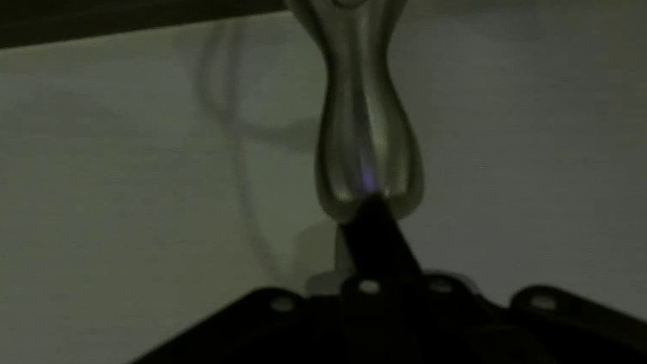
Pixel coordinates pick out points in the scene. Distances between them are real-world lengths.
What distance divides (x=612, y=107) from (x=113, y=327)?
0.837ft

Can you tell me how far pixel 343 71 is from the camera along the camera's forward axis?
177 millimetres

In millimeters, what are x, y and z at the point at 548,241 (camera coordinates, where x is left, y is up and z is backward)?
(-100, -27, -292)

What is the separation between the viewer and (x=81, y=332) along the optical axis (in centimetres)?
29.2

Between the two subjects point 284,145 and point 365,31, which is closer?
point 365,31

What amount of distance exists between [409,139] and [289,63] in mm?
167

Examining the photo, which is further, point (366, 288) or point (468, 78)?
point (468, 78)

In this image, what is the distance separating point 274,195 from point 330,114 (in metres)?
0.138

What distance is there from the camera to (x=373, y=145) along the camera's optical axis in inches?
6.34

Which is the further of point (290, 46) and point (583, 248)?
point (290, 46)

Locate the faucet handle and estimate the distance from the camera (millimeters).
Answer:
(361, 97), 170 millimeters

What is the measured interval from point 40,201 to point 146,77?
85 millimetres

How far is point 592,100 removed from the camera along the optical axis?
305 mm

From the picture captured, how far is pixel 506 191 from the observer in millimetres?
298

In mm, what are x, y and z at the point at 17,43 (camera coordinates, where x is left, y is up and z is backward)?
(167, 76, -329)

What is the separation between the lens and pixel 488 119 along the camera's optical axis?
30.6 cm

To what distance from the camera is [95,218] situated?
1.004 ft

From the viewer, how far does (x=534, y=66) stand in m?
0.309
